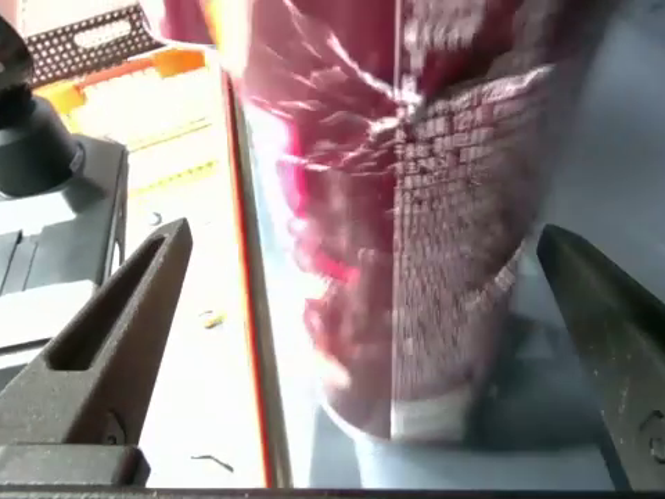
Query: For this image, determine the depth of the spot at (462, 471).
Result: Relative to the camera, the spot at (462, 471) sits at a depth of 162 mm.
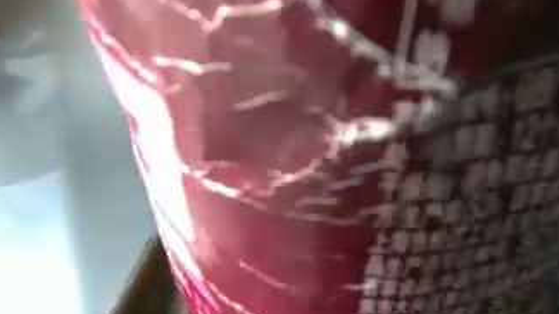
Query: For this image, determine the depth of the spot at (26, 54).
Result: Relative to the camera, the spot at (26, 54) sits at a depth of 309 mm.
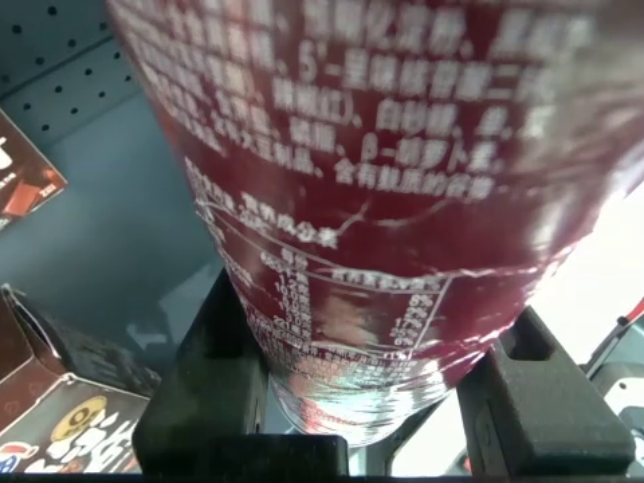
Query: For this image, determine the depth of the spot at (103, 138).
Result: Relative to the camera, the spot at (103, 138) sits at a depth of 347 mm.
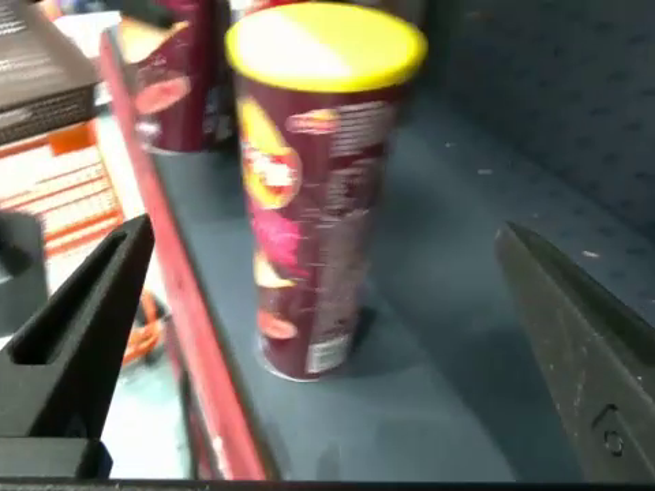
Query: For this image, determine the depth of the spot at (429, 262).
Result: Relative to the camera, the spot at (429, 262) sits at a depth of 379 mm.
